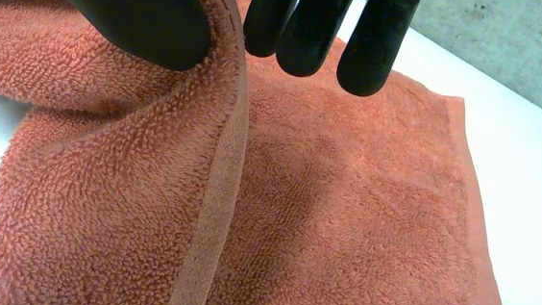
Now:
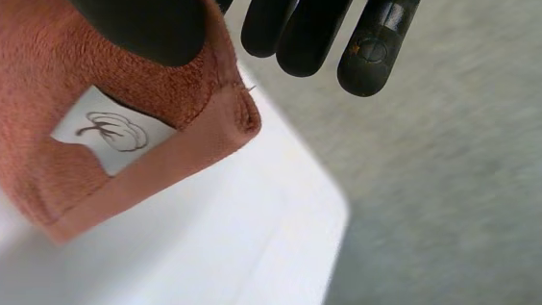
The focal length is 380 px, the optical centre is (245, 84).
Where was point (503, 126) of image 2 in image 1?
out of view
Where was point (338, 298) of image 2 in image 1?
out of view
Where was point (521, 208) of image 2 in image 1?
out of view
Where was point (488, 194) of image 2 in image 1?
out of view
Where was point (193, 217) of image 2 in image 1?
out of view
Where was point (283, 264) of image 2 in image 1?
out of view
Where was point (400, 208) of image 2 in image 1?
out of view
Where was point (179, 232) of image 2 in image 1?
out of view
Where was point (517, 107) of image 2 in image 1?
out of view
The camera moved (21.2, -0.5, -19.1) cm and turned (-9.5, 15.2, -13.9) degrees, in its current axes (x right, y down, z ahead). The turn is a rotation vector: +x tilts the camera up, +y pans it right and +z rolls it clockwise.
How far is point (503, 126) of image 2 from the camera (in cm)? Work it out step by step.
Same point in image 1: out of view, so can't triangulate
Depth by eye ≈ 65.1 cm
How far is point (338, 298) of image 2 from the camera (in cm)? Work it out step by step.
Same point in image 1: out of view, so can't triangulate
Depth by eye ≈ 89.6 cm
